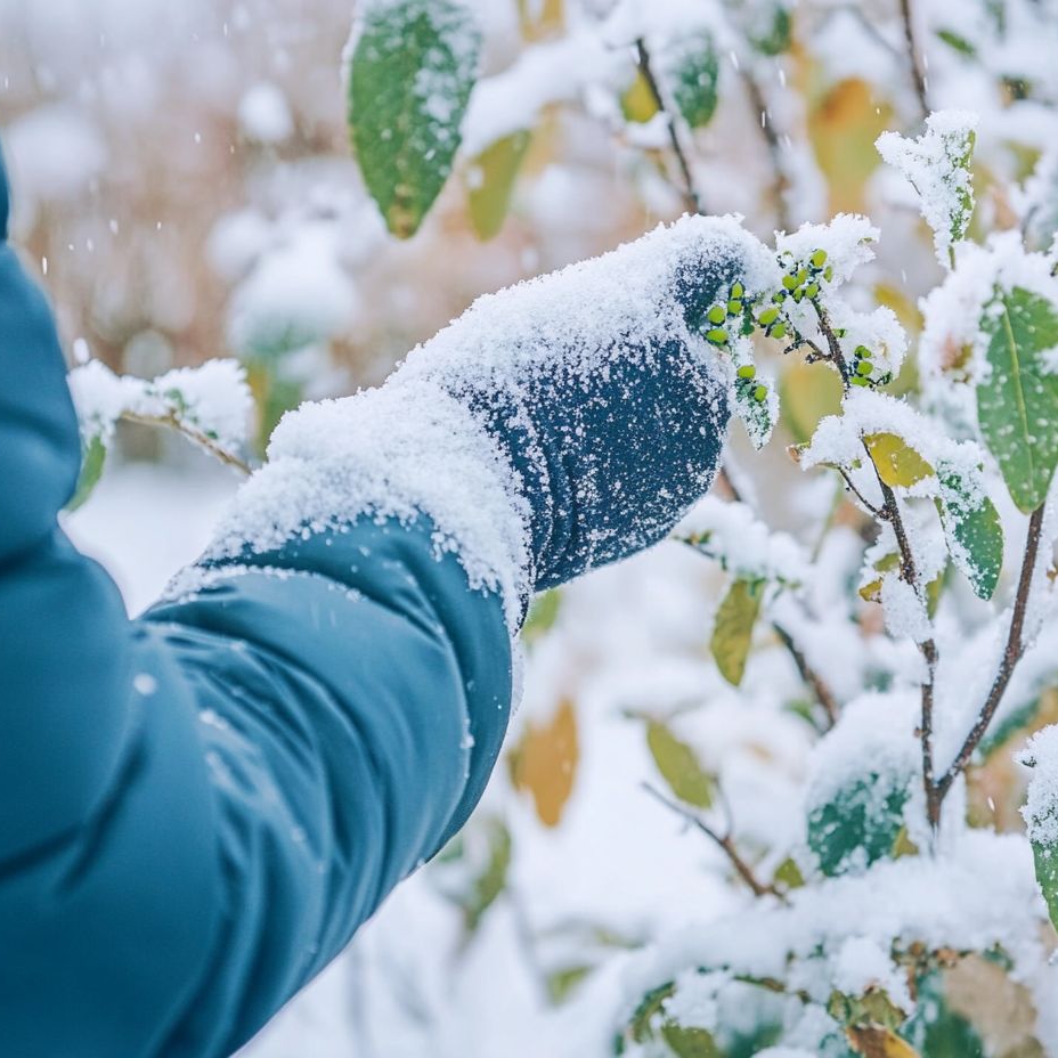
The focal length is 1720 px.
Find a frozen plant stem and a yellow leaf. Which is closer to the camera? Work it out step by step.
Frozen plant stem: at (672, 127), depth ≈ 73.0 cm
Yellow leaf: at (847, 140), depth ≈ 86.4 cm
Comparison: 73.0 < 86.4
Closer to the camera: frozen plant stem
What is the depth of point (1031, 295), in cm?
48.3
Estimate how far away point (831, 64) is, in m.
0.866
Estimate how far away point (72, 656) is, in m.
0.411
